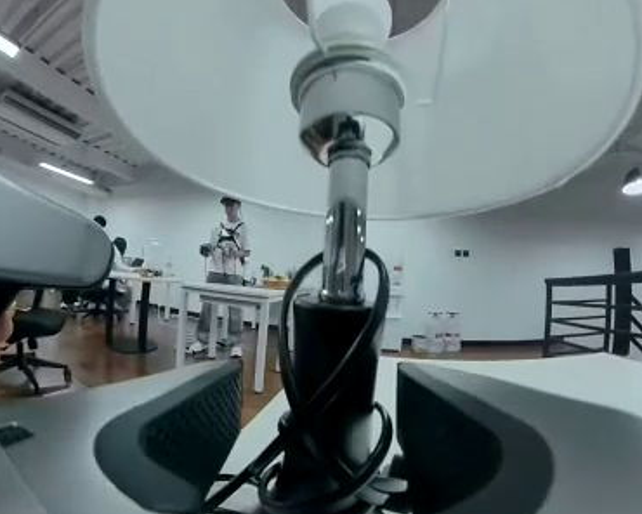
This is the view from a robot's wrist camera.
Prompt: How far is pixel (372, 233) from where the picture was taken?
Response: 12.0 ft

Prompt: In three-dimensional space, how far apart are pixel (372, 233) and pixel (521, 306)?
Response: 8.0 ft

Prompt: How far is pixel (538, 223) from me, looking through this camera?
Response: 10.5 ft

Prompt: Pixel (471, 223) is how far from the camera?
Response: 11.2 ft

